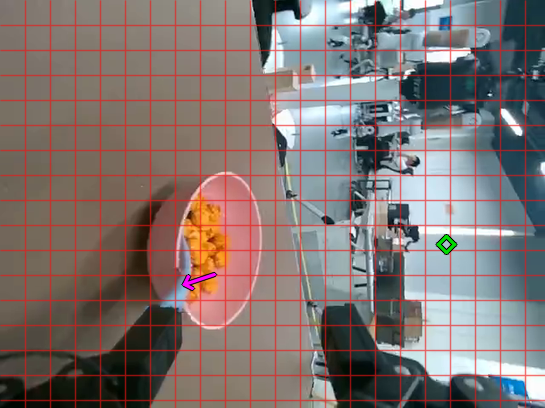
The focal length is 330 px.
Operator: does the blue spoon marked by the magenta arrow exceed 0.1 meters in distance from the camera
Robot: yes
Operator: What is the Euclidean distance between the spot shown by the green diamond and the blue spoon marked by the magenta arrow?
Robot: ~6.11 meters
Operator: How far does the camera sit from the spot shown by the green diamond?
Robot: ~5.54 meters
